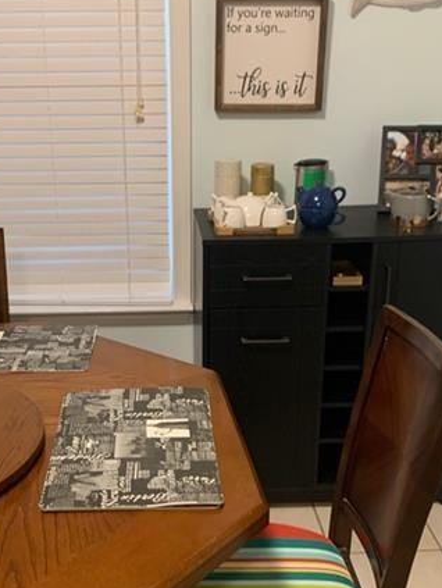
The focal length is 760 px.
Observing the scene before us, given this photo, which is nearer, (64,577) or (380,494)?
(64,577)

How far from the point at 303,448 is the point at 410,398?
1169 mm

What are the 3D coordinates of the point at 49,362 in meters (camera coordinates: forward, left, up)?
(1.75, 0.40, -0.16)

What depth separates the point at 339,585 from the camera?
1.44 metres

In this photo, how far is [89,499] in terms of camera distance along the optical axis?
1.19m

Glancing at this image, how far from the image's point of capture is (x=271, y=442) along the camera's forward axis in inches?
98.1

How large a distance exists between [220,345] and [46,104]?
997mm

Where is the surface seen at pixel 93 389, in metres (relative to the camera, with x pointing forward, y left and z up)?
(1.60, 0.27, -0.20)

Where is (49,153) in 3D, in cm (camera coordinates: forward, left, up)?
(260, 59, 48)

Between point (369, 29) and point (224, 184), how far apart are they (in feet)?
2.21

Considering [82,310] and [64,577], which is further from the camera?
[82,310]

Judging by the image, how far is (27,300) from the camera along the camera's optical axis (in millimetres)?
2713

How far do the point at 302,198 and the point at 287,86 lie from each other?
41cm

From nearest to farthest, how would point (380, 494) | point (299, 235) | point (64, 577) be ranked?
point (64, 577), point (380, 494), point (299, 235)

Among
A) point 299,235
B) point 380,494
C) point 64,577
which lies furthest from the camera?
point 299,235

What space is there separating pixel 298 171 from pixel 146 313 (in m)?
0.73

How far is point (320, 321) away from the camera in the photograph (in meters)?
2.41

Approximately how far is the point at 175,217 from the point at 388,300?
2.59 feet

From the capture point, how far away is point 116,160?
8.64 ft

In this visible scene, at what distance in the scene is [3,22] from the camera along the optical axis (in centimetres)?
248

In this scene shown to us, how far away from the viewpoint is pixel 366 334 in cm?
248

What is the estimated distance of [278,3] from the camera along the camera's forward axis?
8.20 ft

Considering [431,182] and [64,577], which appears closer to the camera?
[64,577]
